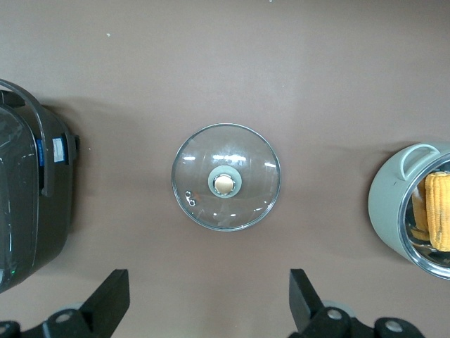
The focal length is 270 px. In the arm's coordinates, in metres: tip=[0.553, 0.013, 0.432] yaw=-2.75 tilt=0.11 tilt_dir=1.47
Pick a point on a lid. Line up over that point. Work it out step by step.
Lid: at (226, 169)
Where the gripper would land: (233, 162)
Offset right in the picture ≈ -0.013 m
Offset up in the picture ≈ -0.008 m
Picture right, in the arm's axes = (cos(yaw), sin(yaw)) = (cos(-2.75), sin(-2.75)) = (-0.924, -0.382)
Picture up, in the arm's axes = (-sin(yaw), cos(yaw)) = (0.382, -0.924)
Move = offset right · picture right + offset up · picture up = -0.013 · (-0.924, -0.382) + (-0.008) · (0.382, -0.924) = (0.009, 0.012) m
Goal = tip + move = (0.553, 0.013) + (0.009, 0.012) = (0.562, 0.025) m
Length of the move = √(0.009² + 0.012²) = 0.015 m
Lined up before moving (within 0.02 m)? 0.015 < 0.02, so yes
